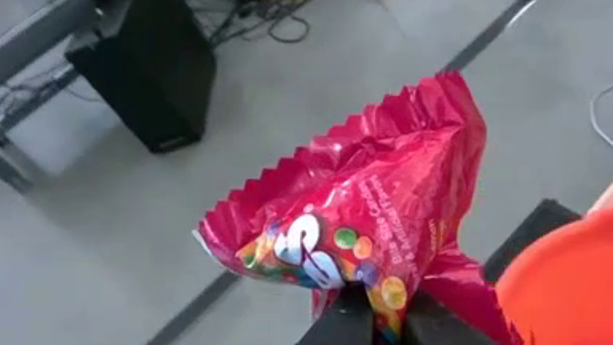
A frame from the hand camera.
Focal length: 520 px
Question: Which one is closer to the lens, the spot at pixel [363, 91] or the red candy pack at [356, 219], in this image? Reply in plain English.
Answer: Going with the red candy pack at [356, 219].

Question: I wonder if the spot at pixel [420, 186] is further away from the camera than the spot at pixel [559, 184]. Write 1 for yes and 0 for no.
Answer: 0

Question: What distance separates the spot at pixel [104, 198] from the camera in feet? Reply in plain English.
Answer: Approximately 7.6 ft.

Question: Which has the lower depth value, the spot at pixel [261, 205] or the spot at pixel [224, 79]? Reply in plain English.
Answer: The spot at pixel [261, 205] is the nearer one.

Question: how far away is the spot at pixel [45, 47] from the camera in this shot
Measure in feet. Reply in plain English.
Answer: Roughly 7.5 ft from the viewpoint.

